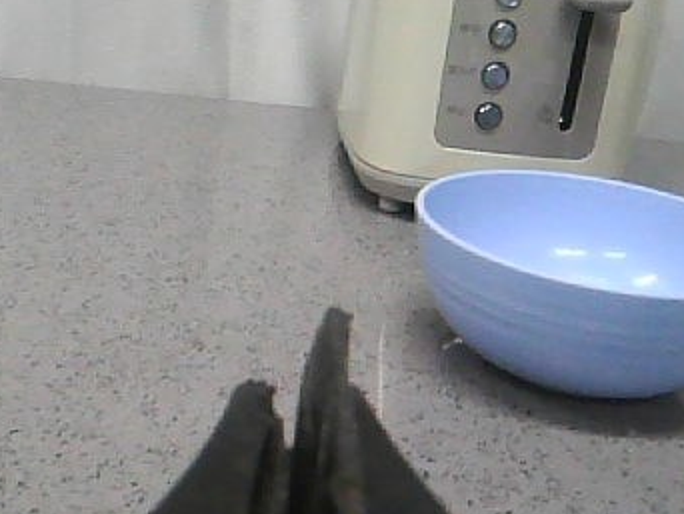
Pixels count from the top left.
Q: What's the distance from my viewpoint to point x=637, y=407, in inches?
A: 14.2in
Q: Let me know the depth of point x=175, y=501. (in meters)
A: 0.084m
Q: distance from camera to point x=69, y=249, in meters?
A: 0.440m
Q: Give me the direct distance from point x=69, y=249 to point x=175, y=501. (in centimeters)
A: 37.3cm
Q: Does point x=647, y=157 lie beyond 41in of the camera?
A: Nope
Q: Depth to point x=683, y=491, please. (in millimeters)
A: 313mm
